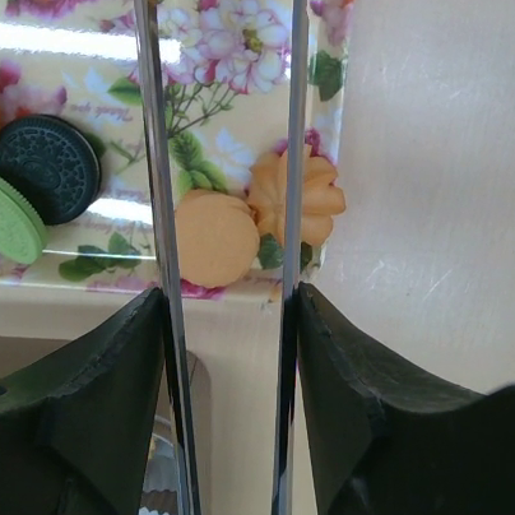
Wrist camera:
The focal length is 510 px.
If your gaze crosses the photo side to side and lands on the orange flower-shaped cookie @ <324, 199> earlier than the round orange cookie @ <216, 231>, which edge is it heading toward, right or left?
a. left b. right
a.
In a left-right flipped copy of this picture, which side would the round orange cookie @ <216, 231> be on relative to the orange flower-shaped cookie @ <324, 199>, right or left?
a. right b. left
a.
